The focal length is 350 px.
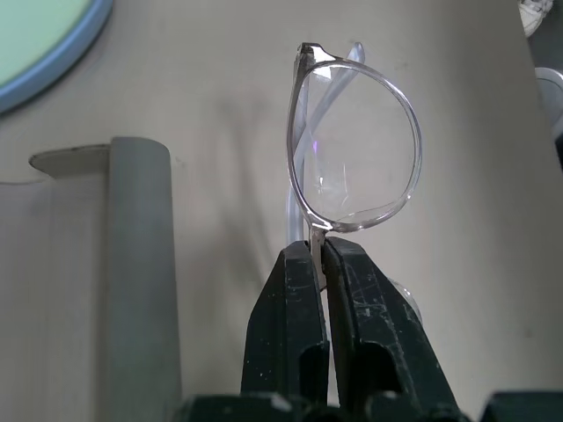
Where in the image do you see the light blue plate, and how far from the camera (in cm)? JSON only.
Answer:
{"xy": [61, 55], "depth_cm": 16.0}

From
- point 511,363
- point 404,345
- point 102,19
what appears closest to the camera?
point 404,345

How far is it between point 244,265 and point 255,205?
0.025 metres

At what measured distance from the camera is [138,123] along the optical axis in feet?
0.499

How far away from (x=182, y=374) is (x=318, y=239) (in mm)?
78

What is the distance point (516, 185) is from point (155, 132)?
0.157m

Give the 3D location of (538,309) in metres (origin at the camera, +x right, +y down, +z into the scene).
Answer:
(0.101, 0.039, 0.134)

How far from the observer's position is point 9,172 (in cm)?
14.6

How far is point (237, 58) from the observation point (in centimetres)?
16.1

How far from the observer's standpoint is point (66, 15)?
0.549 feet

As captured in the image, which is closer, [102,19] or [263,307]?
[263,307]

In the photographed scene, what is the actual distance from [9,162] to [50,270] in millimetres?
53

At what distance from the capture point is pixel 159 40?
6.41 inches

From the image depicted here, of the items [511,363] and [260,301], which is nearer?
[260,301]

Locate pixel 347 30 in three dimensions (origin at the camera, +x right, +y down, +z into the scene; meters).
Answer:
(0.031, -0.087, 0.164)

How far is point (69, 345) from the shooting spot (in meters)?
0.130

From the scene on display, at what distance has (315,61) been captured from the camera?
4.31 inches

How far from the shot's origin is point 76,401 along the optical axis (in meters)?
0.125
